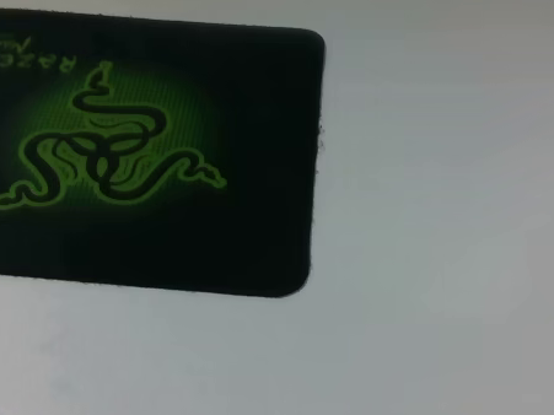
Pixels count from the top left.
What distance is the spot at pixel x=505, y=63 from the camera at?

approx. 56.3 centimetres

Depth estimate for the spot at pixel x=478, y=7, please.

approx. 60.5 centimetres

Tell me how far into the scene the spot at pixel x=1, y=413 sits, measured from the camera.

approx. 37.9 centimetres

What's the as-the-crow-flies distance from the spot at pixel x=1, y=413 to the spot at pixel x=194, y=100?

approx. 25.0 centimetres

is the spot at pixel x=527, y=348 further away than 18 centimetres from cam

yes

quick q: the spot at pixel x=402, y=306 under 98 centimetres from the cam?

yes

